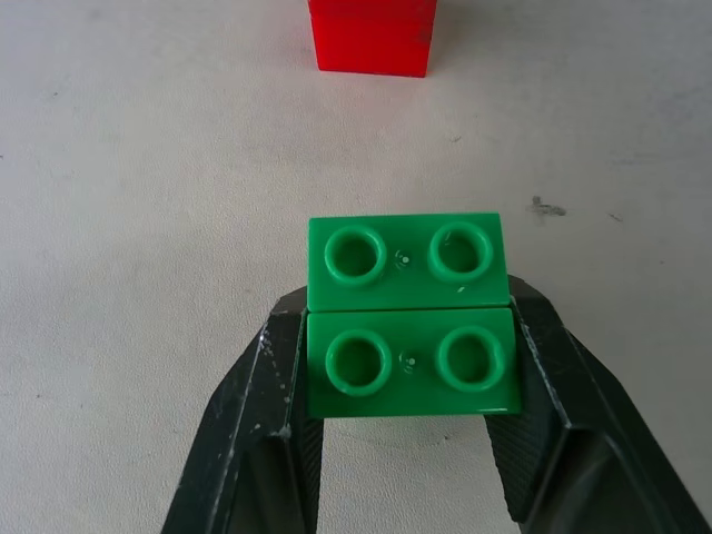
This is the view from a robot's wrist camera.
Question: The spot at [347, 372] or the spot at [463, 61], farther from camera?
Answer: the spot at [463, 61]

Question: What is the distance between the spot at [216, 403] and the spot at [347, 372], measured point to point?
Answer: approximately 0.021 m

Question: camera to the spot at [251, 306] distance pls
Answer: approximately 0.106 m

Question: Which is nearest the camera out of the spot at [145, 312] and the spot at [515, 471]?
Answer: the spot at [515, 471]

